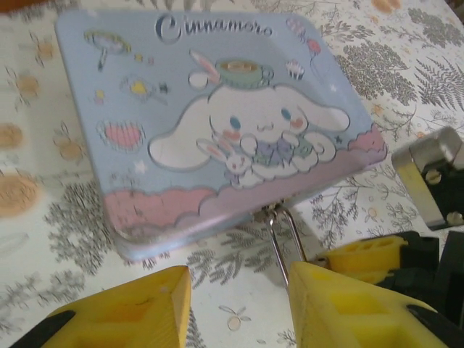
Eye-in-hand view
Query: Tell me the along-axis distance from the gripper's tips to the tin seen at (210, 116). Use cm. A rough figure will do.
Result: Looks like 8 cm.
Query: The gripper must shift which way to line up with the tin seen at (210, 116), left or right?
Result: Hmm, left.
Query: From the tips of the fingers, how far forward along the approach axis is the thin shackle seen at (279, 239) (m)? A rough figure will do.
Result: It's 0.10 m.
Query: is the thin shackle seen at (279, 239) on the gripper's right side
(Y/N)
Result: Y.
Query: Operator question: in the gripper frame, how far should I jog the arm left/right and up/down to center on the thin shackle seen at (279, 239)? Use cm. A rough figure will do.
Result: It's 3 cm right and 7 cm down in the gripper's frame.
